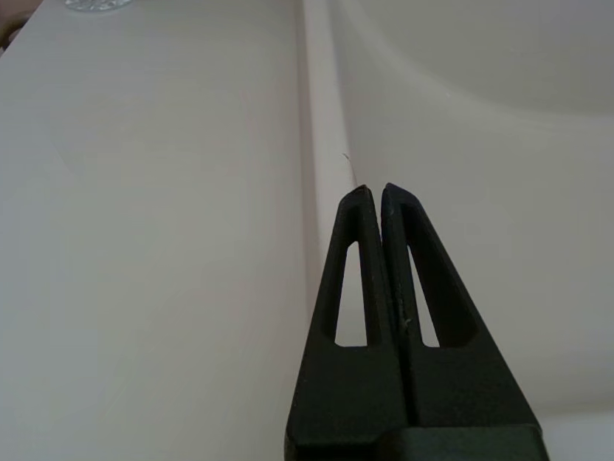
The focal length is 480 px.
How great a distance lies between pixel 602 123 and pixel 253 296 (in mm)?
357

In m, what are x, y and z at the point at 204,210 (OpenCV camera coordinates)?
(-0.061, -0.012, 0.291)

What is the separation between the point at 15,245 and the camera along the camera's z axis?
28.2 centimetres

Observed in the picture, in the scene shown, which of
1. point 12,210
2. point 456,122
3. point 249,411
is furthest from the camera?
point 456,122

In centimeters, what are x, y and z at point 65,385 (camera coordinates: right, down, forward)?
(-11.3, 7.2, 23.1)

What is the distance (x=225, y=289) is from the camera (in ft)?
0.84

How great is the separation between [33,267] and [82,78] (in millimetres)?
172

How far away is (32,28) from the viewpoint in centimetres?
42.0

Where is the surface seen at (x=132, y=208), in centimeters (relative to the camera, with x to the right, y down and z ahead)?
(-10.4, -1.3, 29.4)

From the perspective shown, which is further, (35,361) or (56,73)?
(56,73)

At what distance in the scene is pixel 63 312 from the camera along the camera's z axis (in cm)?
25.4

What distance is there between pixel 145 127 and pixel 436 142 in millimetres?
220

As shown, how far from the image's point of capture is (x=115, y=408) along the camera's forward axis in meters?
0.22

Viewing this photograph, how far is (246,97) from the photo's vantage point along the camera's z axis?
35.3 centimetres

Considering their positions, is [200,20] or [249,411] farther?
[200,20]

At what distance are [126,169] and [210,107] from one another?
0.248 ft

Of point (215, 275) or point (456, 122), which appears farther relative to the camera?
point (456, 122)

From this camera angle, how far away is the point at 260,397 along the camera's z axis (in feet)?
0.73

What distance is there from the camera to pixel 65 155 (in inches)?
12.77

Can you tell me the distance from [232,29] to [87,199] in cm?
20.0

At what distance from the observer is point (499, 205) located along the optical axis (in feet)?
1.16

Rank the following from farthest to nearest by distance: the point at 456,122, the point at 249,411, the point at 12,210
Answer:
the point at 456,122 → the point at 12,210 → the point at 249,411
